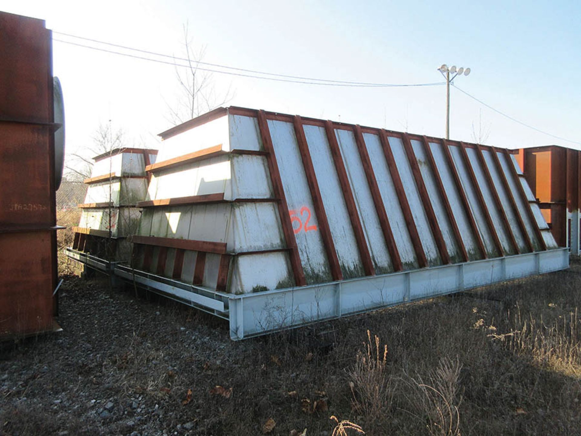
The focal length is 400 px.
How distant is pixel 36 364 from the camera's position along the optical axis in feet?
15.2

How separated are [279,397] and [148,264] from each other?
447cm

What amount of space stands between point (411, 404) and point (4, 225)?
5.15m

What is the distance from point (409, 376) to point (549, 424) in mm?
1248

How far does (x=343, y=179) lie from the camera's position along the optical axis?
21.5 ft

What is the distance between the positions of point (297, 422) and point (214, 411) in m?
0.75

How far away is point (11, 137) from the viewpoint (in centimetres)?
510

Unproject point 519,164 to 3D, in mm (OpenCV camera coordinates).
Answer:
(7758, -1800, 13562)

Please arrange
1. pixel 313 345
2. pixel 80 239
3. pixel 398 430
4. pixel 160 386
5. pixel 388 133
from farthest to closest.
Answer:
1. pixel 80 239
2. pixel 388 133
3. pixel 313 345
4. pixel 160 386
5. pixel 398 430

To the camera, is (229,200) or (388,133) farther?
(388,133)

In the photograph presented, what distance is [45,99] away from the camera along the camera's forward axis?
5.36 meters

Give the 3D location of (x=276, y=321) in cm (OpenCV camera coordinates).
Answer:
(-18, 132, 513)

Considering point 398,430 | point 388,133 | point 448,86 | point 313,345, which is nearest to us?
point 398,430

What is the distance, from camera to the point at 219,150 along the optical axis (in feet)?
18.5

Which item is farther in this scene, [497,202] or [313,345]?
[497,202]

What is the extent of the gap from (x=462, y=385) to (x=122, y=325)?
4.79 metres

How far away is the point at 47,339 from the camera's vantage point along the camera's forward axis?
5.34 m

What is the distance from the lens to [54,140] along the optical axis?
576cm

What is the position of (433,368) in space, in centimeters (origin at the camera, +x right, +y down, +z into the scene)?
(157, 165, 438)

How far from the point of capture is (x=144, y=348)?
200 inches

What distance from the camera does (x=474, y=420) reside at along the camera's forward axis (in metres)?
3.48

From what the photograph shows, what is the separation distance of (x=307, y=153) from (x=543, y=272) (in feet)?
23.3

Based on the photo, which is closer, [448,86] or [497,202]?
[497,202]
